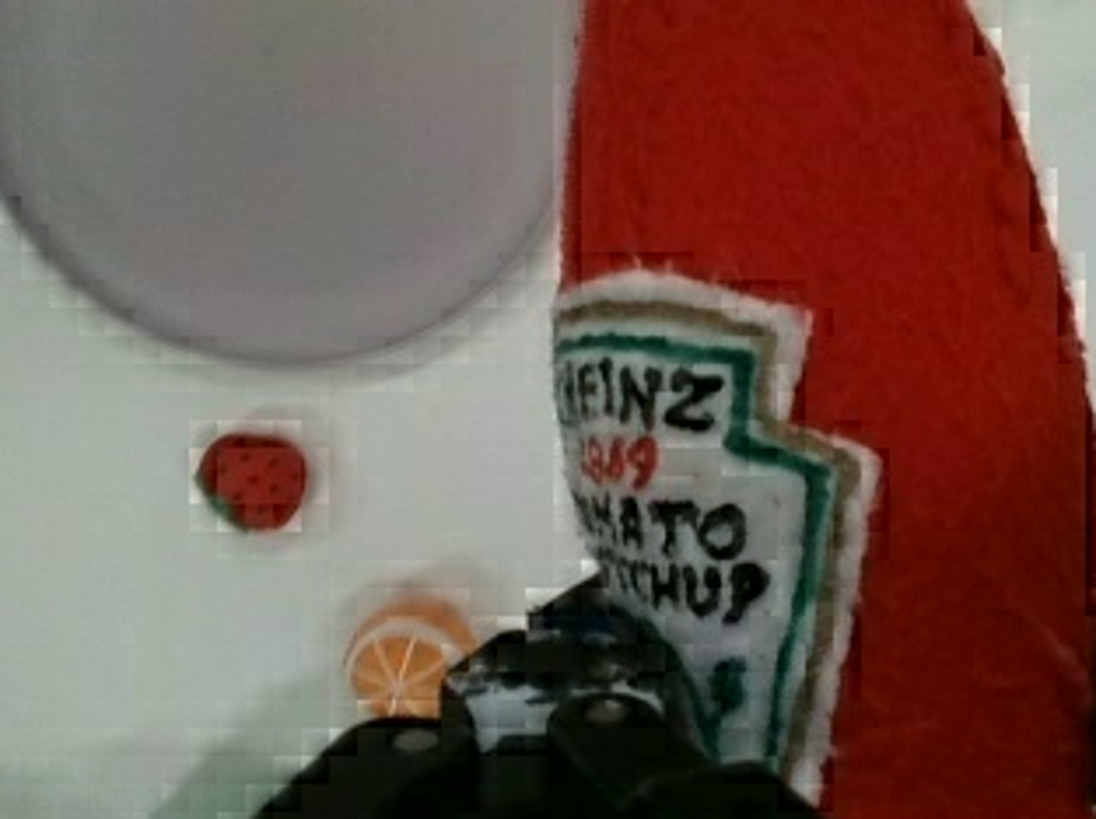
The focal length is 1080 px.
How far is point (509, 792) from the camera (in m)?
0.103
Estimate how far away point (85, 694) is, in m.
0.402
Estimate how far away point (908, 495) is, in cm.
13.0
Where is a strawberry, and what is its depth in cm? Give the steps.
Pixel: (253, 467)
Opposite edges: (197, 483), (306, 483)
Span in pixels = 306 − 197 = 109 px
True span ≈ 4.0 cm
Depth = focal length × true span ÷ span in pixels = 1080 × 4.0 ÷ 109 = 39.6 cm
